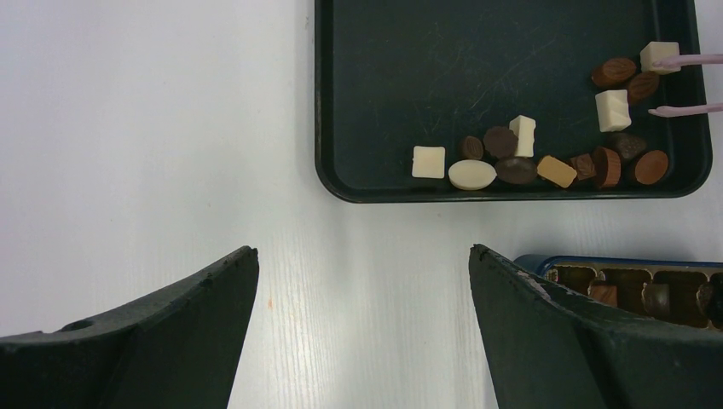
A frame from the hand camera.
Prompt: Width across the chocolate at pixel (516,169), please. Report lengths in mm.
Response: 23 millimeters.

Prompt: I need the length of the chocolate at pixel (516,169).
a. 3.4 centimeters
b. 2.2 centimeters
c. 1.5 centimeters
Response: a

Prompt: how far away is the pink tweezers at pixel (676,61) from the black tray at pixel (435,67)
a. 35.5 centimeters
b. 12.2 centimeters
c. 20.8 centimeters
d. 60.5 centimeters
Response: c

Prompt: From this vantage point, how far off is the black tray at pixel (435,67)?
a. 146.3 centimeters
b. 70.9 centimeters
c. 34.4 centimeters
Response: c

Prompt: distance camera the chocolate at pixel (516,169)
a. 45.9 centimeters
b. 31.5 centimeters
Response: b

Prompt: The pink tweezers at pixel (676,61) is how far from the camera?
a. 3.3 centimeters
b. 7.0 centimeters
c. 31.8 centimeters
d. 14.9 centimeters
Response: c

